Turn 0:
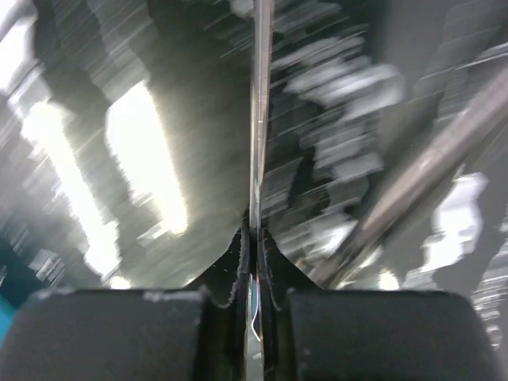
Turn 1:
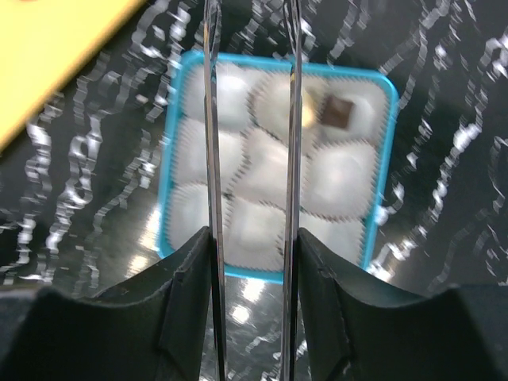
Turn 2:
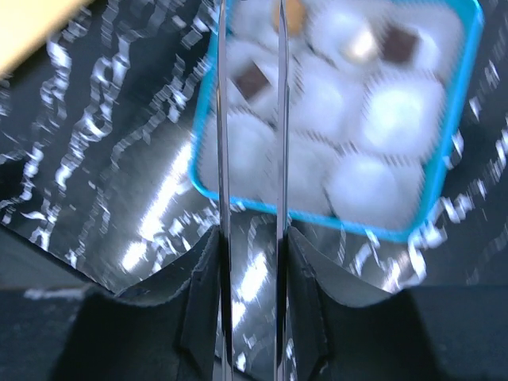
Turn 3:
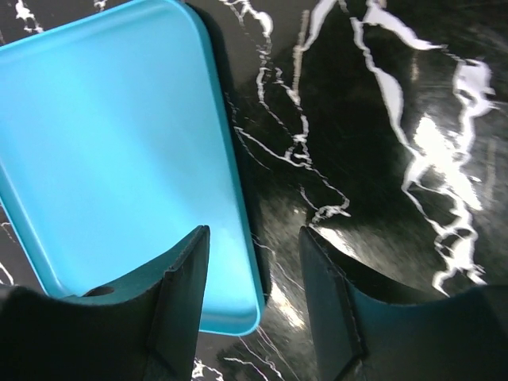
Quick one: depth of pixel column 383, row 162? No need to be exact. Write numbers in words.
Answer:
One hundred thirty-five millimetres.
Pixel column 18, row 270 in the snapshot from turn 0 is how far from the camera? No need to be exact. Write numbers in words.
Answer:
One hundred seventy-four millimetres.
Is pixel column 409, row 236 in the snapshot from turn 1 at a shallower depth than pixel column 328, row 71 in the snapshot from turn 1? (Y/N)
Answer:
N.
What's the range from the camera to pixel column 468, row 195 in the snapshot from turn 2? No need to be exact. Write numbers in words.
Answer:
Two hundred seventy-five millimetres.
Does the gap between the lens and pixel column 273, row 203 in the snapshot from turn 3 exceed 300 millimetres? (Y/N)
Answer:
N.
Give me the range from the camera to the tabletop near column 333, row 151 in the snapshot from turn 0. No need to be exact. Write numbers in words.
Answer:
One hundred thirty-one millimetres.
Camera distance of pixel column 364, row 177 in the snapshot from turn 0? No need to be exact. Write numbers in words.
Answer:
One hundred thirty-seven millimetres.
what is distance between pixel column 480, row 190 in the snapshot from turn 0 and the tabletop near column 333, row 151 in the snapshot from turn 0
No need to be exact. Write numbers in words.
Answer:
Sixty-nine millimetres.
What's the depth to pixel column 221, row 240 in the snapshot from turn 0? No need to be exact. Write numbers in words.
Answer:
One hundred fifty-seven millimetres.
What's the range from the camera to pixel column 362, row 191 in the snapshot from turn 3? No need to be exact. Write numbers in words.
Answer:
One hundred forty-two millimetres.
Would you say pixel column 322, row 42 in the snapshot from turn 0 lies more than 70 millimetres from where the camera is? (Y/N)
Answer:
Y.
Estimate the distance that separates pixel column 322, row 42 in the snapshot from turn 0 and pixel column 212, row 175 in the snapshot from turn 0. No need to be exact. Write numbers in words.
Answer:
Sixty-nine millimetres.
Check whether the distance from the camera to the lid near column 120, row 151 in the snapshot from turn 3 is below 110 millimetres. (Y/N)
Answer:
N.
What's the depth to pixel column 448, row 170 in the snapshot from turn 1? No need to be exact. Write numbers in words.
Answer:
Three hundred one millimetres.
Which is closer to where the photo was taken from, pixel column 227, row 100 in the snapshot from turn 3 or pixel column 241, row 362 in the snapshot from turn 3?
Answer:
Pixel column 227, row 100 in the snapshot from turn 3.
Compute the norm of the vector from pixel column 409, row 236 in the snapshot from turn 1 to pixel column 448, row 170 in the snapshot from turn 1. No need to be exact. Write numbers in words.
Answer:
Seventy-four millimetres.
